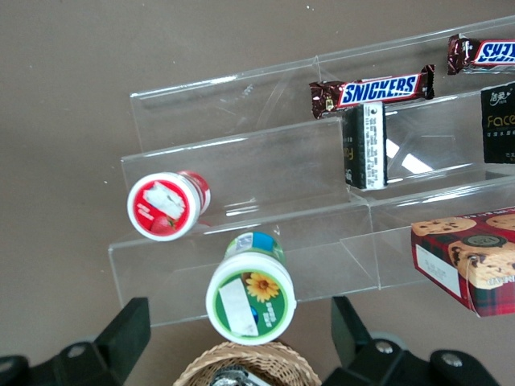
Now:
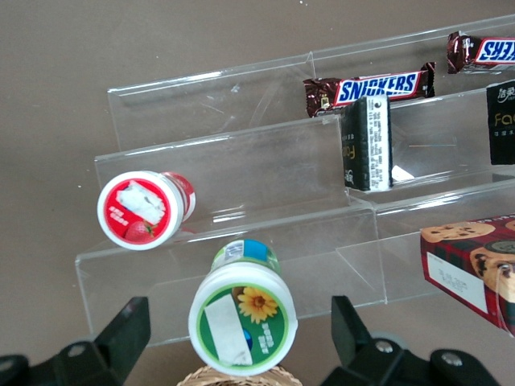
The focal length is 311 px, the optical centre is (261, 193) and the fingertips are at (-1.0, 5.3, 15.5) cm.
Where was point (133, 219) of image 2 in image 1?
[158, 214]
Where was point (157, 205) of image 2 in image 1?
[178, 202]
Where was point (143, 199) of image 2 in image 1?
[166, 197]
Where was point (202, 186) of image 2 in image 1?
[216, 183]
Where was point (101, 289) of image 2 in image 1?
[131, 274]
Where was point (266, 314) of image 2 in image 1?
[269, 295]
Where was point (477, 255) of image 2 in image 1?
[453, 247]
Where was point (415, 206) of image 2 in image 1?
[409, 202]
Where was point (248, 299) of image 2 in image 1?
[254, 283]
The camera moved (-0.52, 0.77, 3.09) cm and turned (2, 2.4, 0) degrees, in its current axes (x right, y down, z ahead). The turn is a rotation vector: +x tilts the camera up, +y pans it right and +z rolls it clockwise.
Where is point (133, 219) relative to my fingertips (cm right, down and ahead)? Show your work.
In image 1: (158, 214)
Lens distortion: small
Corrected for the turn = (158, 214) rotated by (-2, -2.4, 0) degrees = (143, 225)
Disparity in x = 143 − 133 = 10 px
Pixels from centre = 143 − 261 = -118 px
Depth = (focal length × move right − pixels from centre × move ahead) / disparity = (311 × (-0.52) − (-118) × 3.09) / 10 = (-161.72 − (-364.62)) / 10 = 202.9 / 10 = 20.3 cm
Right of the camera = (x − centre x) × depth / focal length = (133 − 261) × 20.3 / 311 = -8.4 cm
Down from the camera = (y − centre y) × depth / focal length = (219 − 193) × 20.3 / 311 = 1.7 cm
From the fingertips = (right, down, depth) − fingertips = (-8.4, 1.7, 20.3) − (-1.0, 5.3, 15.5) = (-7.4, -3.6, 4.8) cm
Between the fingers? no
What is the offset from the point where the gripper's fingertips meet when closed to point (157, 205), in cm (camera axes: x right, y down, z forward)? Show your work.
In image 1: (178, 202)
Lens distortion: small
Corrected for the turn = (178, 202) rotated by (-2, -2.4, 0) degrees = (164, 213)
Disparity in y = 213 − 205 = 8 px, too small to triangulate
Estimated depth ≈ 20.7 cm
Right of the camera = (x − centre x) × depth / focal length = (157 − 261) × 20.7 / 311 = -6.9 cm
Down from the camera = (y − centre y) × depth / focal length = (205 − 193) × 20.7 / 311 = 0.8 cm
From the fingertips = (right, down, depth) − fingertips = (-6.9, 0.8, 20.7) − (-1.0, 5.3, 15.5) = (-5.9, -4.5, 5.2) cm
Between the fingers? no
